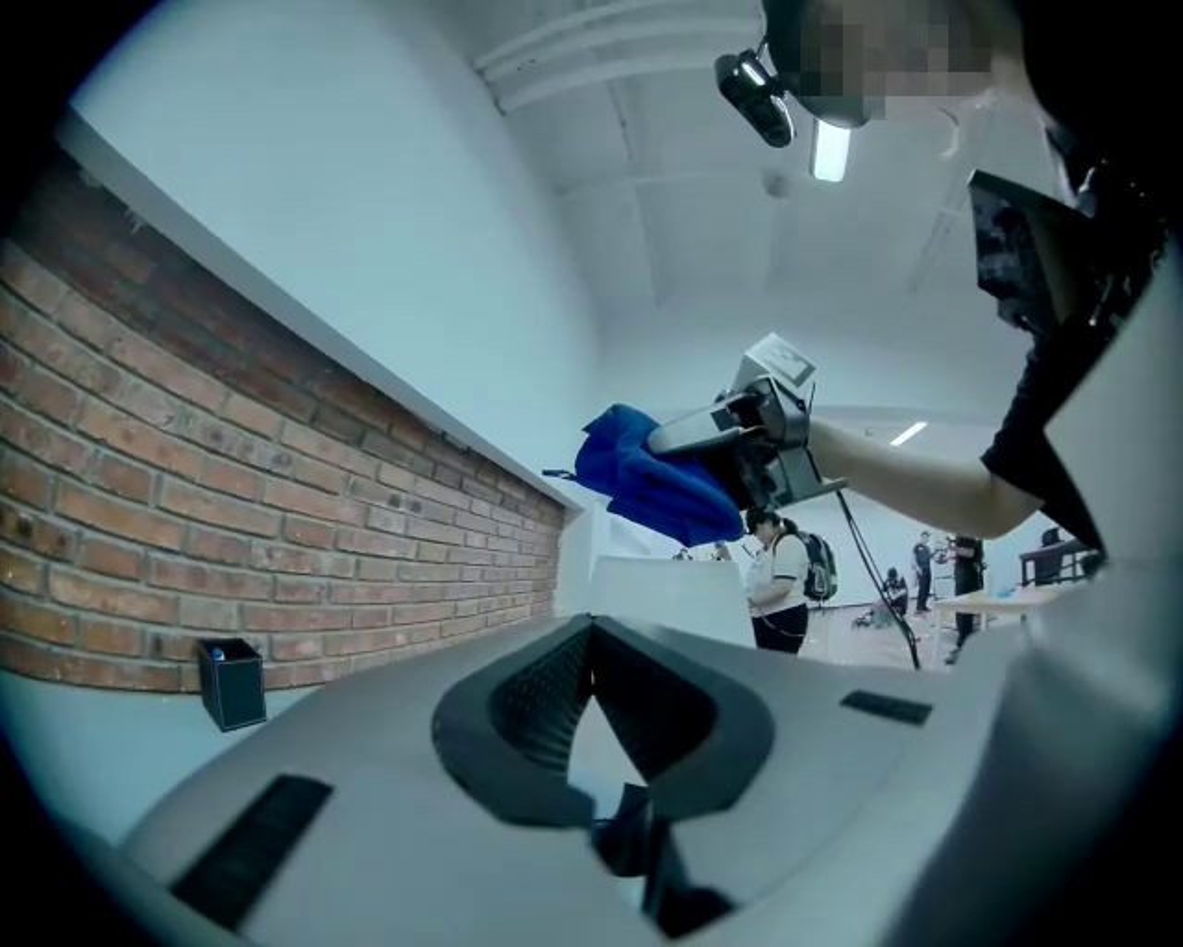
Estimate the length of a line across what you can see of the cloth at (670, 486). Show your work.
Real span ≈ 15.6 cm
Opposite edges: (587, 440), (742, 526)
Apparent span = √((742 − 587)² + (526 − 440)²) = 177 px
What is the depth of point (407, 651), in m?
0.613
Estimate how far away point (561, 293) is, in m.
1.378
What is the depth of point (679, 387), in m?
1.883
